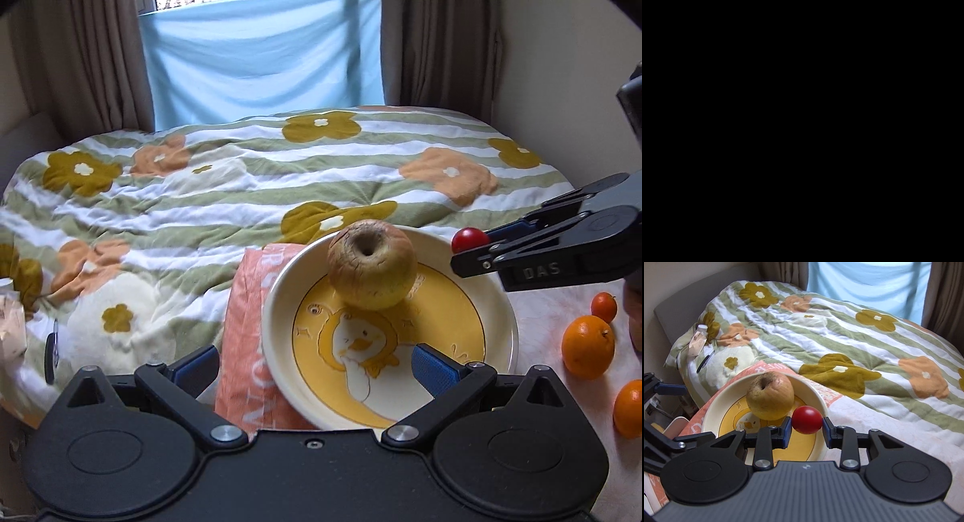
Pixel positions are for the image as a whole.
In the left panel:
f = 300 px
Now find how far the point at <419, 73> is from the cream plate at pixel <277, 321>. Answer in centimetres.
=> 140.4 centimetres
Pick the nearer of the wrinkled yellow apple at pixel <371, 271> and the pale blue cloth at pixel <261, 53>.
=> the wrinkled yellow apple
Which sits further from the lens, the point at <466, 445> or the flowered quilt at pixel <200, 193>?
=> the flowered quilt at pixel <200, 193>
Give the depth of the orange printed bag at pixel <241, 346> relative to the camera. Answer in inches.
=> 9.1 inches
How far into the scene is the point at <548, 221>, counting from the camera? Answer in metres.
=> 0.171 metres
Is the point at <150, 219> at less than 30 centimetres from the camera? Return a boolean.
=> false
